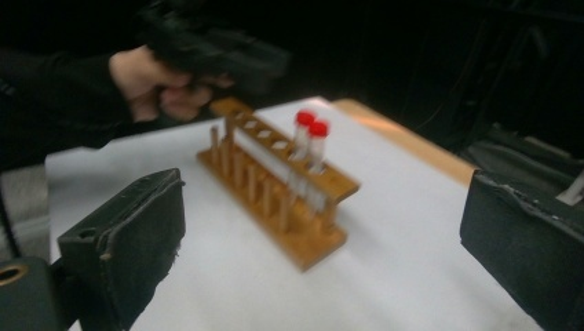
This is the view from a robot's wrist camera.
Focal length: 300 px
> Please estimate how far point (524, 218) lies from point (159, 225). Report lengths in centimetres. No need to be exact.
9
> Please estimate how far point (422, 112) lies from point (375, 244). Report lengths in centimetres. No need to be exact.
135
> the depth at point (375, 244)? Report lengths in centimetres. No need to be exact.
34
> Is point (258, 128) more in the foreground than point (159, 225)?
No.
